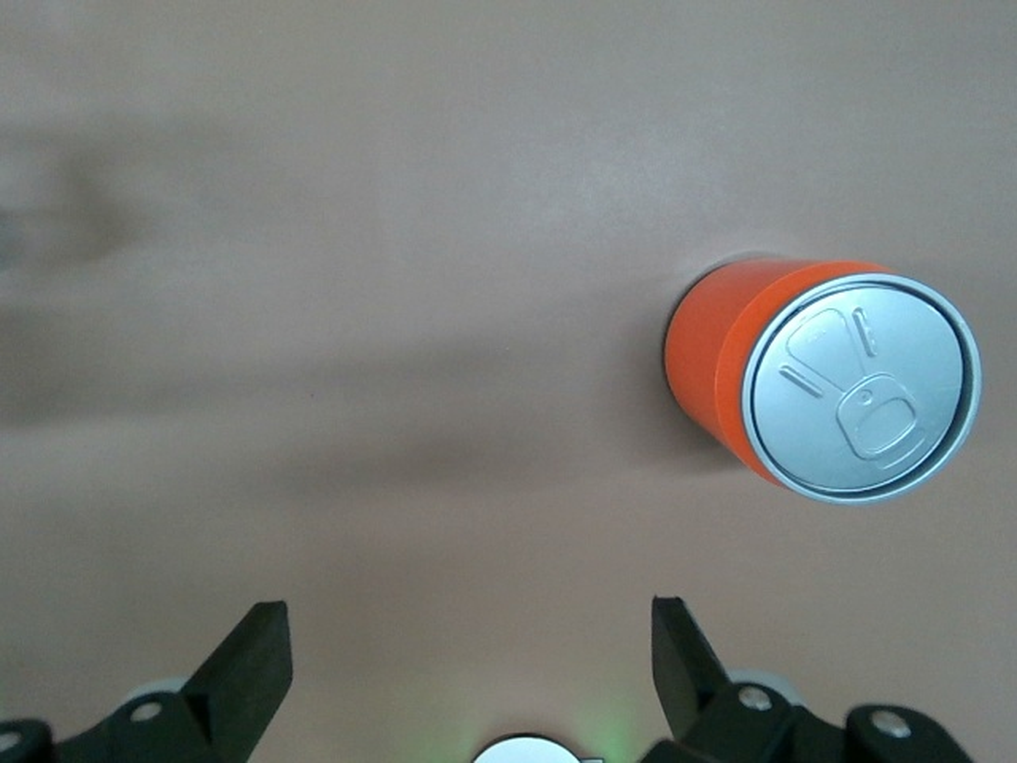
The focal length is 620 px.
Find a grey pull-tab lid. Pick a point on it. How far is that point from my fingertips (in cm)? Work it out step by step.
Where the fingertips would meet: pixel (471, 608), depth: about 16.4 cm
Grey pull-tab lid: pixel (863, 377), depth: about 42.3 cm
Ahead = object depth - fingertip depth = 42.3 - 16.4 = 25.9 cm
Right of the fingertips: about 25.4 cm
Down from the fingertips: about -6.4 cm
Straight-line distance = sqrt(ahead^2 + right^2 + down^2) = sqrt(25.9^2 + 25.4^2 + (-6.4)^2) = 36.8 cm
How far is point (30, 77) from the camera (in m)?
0.577
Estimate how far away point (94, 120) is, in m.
0.583
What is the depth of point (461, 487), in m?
0.656
